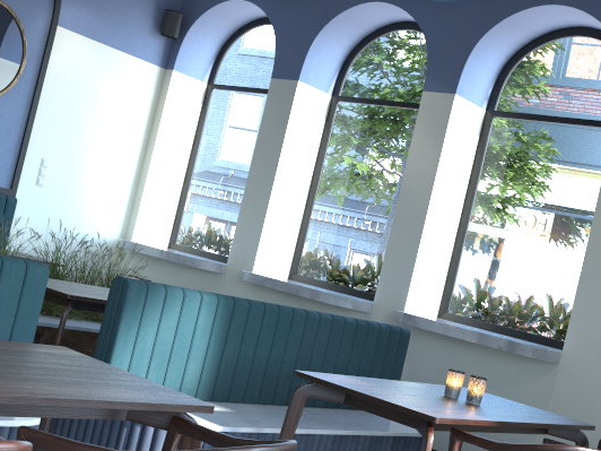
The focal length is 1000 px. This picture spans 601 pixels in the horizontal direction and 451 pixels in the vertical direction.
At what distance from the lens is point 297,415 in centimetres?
405

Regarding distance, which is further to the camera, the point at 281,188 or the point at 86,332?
the point at 281,188

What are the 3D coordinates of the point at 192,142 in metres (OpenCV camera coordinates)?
(-1.07, -0.82, 9.96)

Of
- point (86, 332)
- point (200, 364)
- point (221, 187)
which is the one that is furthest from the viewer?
point (221, 187)

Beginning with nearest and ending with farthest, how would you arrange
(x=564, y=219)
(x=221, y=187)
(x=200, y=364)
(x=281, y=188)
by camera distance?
(x=200, y=364)
(x=564, y=219)
(x=281, y=188)
(x=221, y=187)

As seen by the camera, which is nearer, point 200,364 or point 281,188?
point 200,364

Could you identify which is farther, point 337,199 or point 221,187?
point 221,187

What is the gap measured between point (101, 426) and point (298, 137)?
4.83m

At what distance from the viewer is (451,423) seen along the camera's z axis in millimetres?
3690

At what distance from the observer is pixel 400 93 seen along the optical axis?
849 cm

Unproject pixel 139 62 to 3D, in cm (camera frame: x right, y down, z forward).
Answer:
(-151, -153, 945)

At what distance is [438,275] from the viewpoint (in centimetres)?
778

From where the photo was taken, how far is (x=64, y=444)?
6.89 ft

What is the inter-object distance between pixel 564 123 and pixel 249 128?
3.22 m

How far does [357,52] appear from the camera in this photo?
884 centimetres

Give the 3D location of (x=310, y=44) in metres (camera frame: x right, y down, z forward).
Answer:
(0.08, -1.54, 8.56)

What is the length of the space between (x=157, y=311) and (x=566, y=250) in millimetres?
3908

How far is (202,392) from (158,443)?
0.59m

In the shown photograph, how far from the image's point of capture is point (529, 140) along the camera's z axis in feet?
25.1

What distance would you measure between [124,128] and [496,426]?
5.99 metres

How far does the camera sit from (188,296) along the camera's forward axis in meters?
4.48

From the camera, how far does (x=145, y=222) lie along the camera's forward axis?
9.66m

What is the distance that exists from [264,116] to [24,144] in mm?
2078
